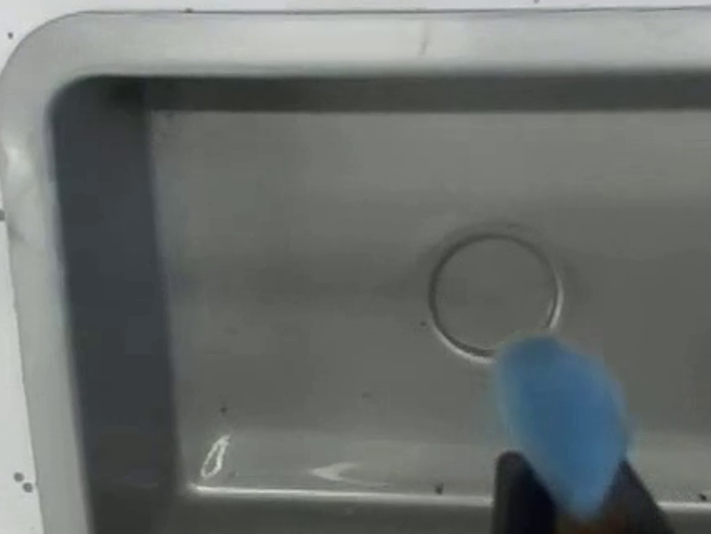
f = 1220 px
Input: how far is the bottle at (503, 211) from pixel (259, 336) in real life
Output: I can't spot any bottle.
